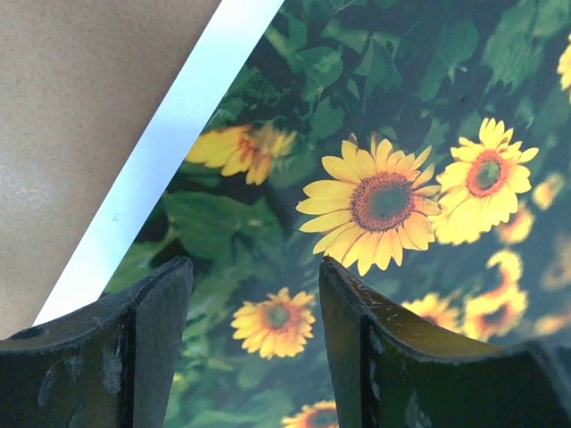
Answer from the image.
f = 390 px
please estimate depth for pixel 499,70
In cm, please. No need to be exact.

around 16 centimeters

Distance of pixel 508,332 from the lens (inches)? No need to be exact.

around 10 inches

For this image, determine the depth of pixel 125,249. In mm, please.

around 141 millimeters

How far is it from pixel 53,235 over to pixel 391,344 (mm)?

around 118 millimeters

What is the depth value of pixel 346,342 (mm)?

around 100 millimeters

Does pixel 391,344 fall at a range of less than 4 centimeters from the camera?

no

